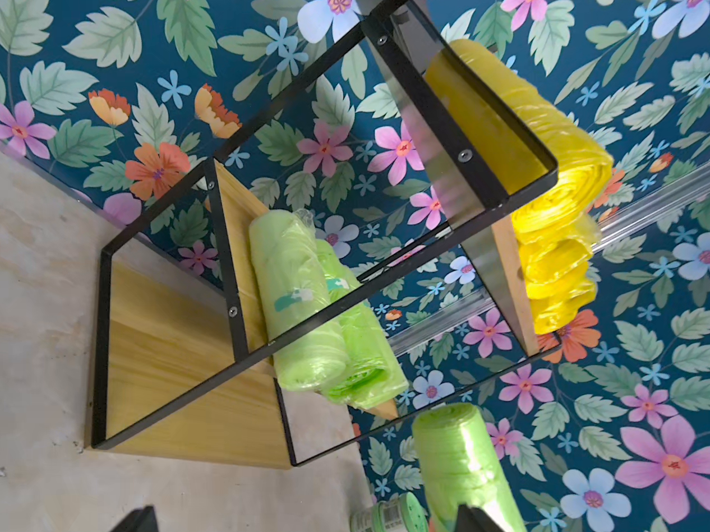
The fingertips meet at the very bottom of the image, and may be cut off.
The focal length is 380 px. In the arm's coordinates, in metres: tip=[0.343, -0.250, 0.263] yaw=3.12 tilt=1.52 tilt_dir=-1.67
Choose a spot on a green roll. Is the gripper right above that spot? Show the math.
Green roll: at (310, 363)
Spot straight below the gripper: below the image
Gap right in the image ≈ 0.053 m
Gap up in the image ≈ 0.142 m
Image right, in the arm's axes = (cos(yaw), sin(yaw)) = (cos(3.12), sin(3.12)) = (-1.000, 0.022)
Image up, in the arm's axes = (-sin(yaw), cos(yaw)) = (-0.022, -1.000)
Move = gap right × image right + gap up × image up = 0.053 × (-1.000, 0.022) + 0.142 × (-0.022, -1.000) = (-0.056, -0.141) m
Target = tip + move = (0.343, -0.250) + (-0.056, -0.141) = (0.287, -0.391) m
Distance to move = √((-0.056)² + (-0.141)²) = 0.152 m
Lined up (within 0.02 m)? 0.152 ≥ 0.02, so no
